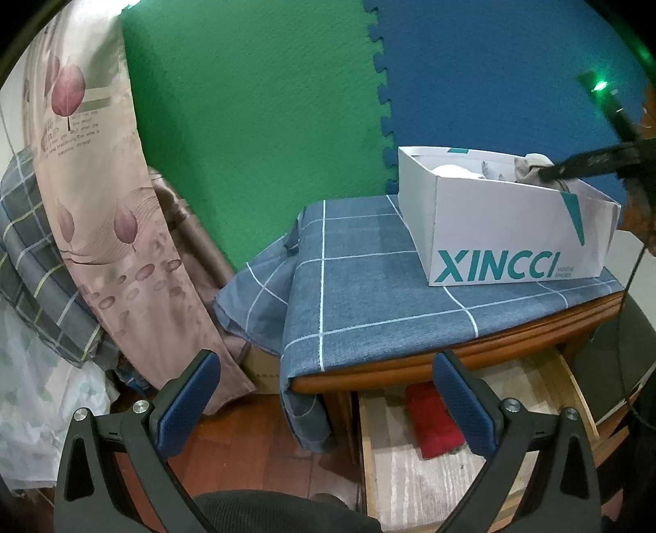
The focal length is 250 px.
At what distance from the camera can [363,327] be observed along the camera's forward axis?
0.673ft

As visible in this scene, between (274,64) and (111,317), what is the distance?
643 millimetres

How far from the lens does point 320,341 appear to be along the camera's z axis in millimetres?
199

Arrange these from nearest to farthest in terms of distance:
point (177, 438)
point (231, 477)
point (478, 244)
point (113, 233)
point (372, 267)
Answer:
point (177, 438), point (478, 244), point (372, 267), point (113, 233), point (231, 477)

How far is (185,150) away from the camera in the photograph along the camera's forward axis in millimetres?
509

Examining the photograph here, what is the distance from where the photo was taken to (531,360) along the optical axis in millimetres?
350

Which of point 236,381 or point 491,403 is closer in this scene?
point 491,403

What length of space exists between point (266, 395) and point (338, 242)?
55.4 centimetres

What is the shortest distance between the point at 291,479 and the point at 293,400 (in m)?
0.453

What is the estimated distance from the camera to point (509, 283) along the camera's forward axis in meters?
0.225

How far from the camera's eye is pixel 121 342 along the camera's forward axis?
416mm

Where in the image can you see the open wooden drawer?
(569, 380)

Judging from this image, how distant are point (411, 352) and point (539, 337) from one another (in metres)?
0.141

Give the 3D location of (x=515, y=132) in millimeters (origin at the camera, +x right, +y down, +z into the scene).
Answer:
(450, -347, 396)

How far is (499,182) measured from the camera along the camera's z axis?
16.7 cm

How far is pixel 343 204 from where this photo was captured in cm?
46.5

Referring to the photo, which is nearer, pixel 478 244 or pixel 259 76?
pixel 478 244

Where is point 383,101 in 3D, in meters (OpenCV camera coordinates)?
(0.119, -0.371, 0.426)
